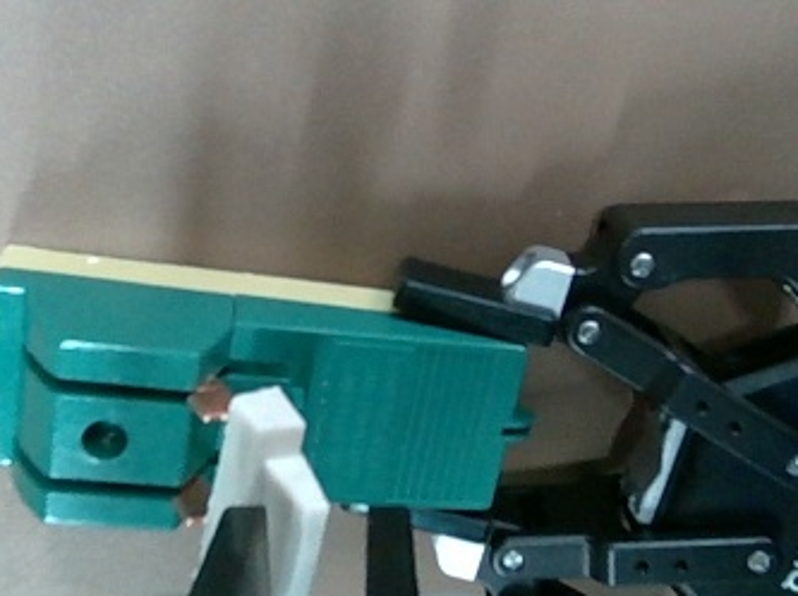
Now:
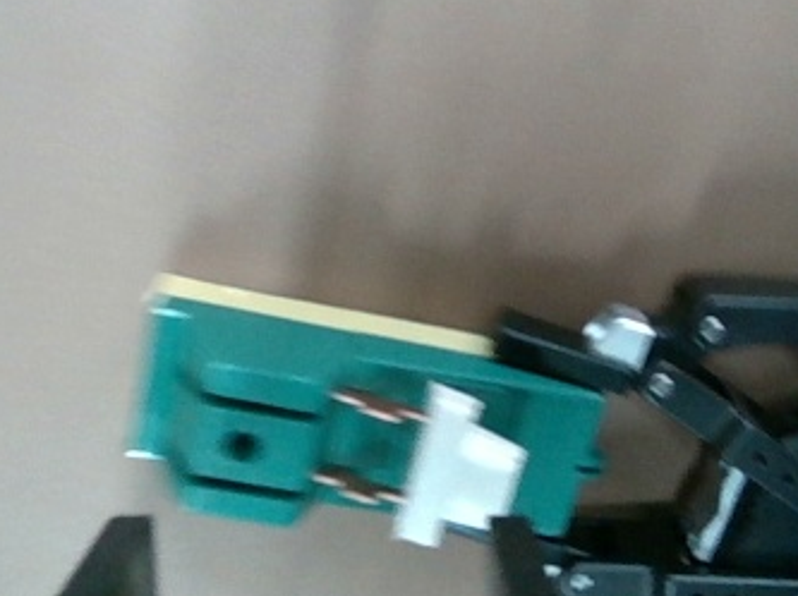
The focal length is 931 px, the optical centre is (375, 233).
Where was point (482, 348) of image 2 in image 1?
[384, 303]
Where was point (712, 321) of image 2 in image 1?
[645, 259]
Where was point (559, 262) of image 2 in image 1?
[468, 201]
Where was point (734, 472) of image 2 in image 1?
[674, 423]
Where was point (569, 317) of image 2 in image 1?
[482, 262]
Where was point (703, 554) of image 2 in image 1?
[645, 516]
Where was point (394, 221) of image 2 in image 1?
[275, 165]
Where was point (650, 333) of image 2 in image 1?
[574, 275]
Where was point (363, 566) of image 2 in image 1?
hidden
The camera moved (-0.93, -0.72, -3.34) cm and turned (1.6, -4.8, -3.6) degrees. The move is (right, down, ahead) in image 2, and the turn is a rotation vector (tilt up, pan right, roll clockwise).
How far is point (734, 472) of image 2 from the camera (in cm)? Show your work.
Same point in image 1: (674, 423)
Lens distortion: small
With the camera's turn undone = (674, 423) rotated by (-1.6, 4.8, 3.6) degrees = (751, 478)
Disparity in x = 751 - 734 = 17 px
Pixels from centre = 751 - 375 = 376 px
Depth = (focal length × move right - pixels from centre × move ahead) / disparity = (931 × (-0.93) - 376 × (-3.34)) / 17 = (-865.83 - (-1255.84)) / 17 = 390.01 / 17 = 22.9 cm
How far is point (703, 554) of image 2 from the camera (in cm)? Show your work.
Same point in image 1: (645, 516)
Lens distortion: small
With the camera's turn undone = (645, 516) rotated by (-1.6, 4.8, 3.6) degrees = (715, 573)
Disparity in y = 573 - 554 = 19 px
Pixels from centre = 573 - 233 = 340 px
Depth = (focal length × move down - pixels from centre × move ahead) / disparity = (931 × (-0.72) - 340 × (-3.34)) / 19 = (-670.32 - (-1135.6)) / 19 = 465.28 / 19 = 24.5 cm
